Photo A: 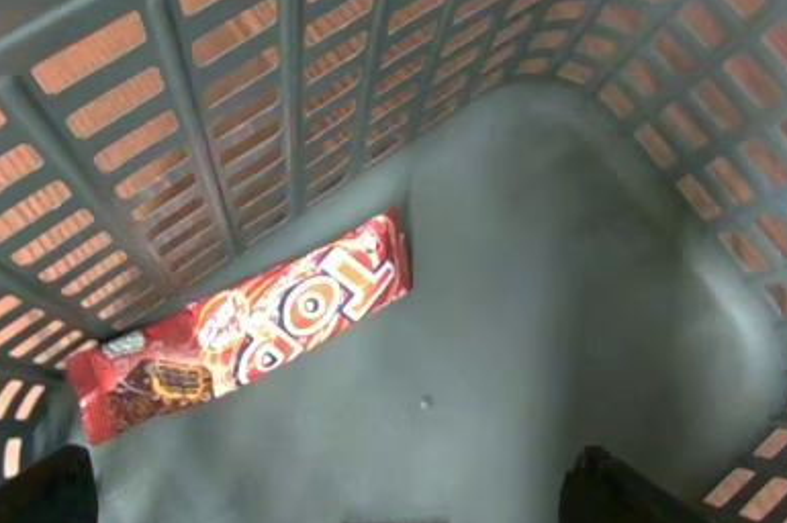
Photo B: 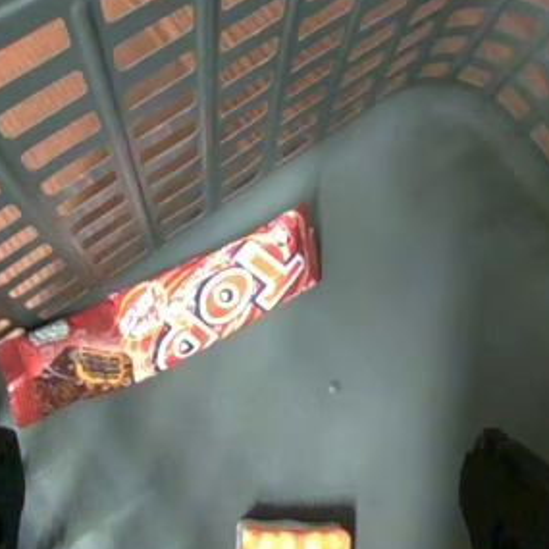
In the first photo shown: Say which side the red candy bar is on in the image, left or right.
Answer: Left
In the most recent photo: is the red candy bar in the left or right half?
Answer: Left
